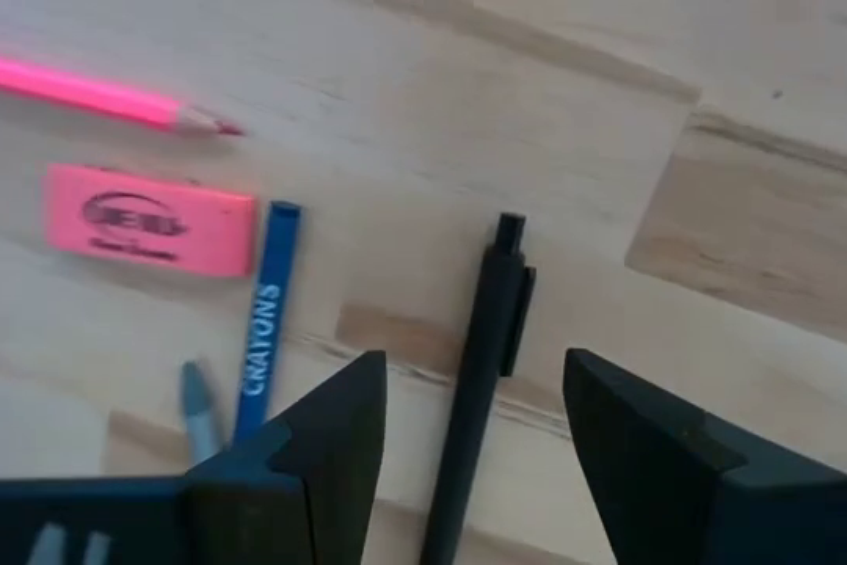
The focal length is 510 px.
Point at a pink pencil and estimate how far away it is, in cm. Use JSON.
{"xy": [65, 85], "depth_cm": 12.1}
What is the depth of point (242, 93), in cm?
11.9
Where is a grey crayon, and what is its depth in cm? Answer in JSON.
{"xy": [196, 407], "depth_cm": 14.0}
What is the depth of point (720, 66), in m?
0.110
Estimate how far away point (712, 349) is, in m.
0.127
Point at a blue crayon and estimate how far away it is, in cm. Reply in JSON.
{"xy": [264, 320], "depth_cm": 12.9}
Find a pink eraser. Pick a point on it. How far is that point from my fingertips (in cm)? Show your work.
Where the fingertips would meet: at (481, 370), depth: about 10.9 cm
Pink eraser: at (149, 212), depth: about 12.5 cm
Forward = object depth - fingertip depth = 12.5 - 10.9 = 1.6 cm
Right of the fingertips: about -8.1 cm
Down from the fingertips: about -3.6 cm
Distance = sqrt(forward^2 + right^2 + down^2) = sqrt(1.6^2 + (-8.1)^2 + (-3.6)^2) = 9.0 cm
